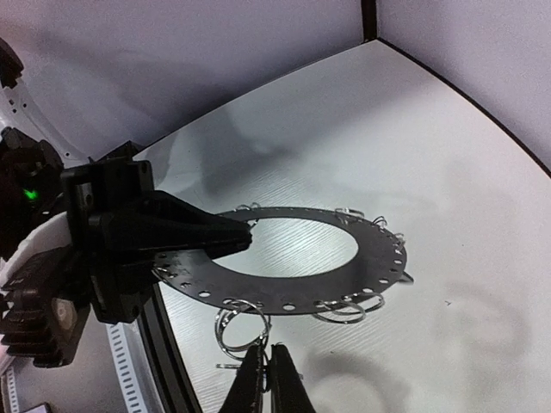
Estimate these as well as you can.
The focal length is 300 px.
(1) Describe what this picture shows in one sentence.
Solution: A black robotic gripper on the left holds a flat grey ring with small holes and metal wire loops around its edge above a white surface, while another gripper's black tips reach in from the bottom.
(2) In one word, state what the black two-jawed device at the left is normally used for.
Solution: Gripping
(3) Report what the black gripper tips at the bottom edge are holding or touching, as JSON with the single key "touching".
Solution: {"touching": "shiny metal wire loop"}
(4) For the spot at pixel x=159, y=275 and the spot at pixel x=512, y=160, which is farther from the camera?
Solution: the spot at pixel x=512, y=160
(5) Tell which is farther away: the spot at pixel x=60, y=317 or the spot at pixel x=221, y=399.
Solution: the spot at pixel x=221, y=399
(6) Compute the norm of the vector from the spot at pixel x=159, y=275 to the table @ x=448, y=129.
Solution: 54.9 cm
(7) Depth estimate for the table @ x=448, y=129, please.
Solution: 47.4 cm
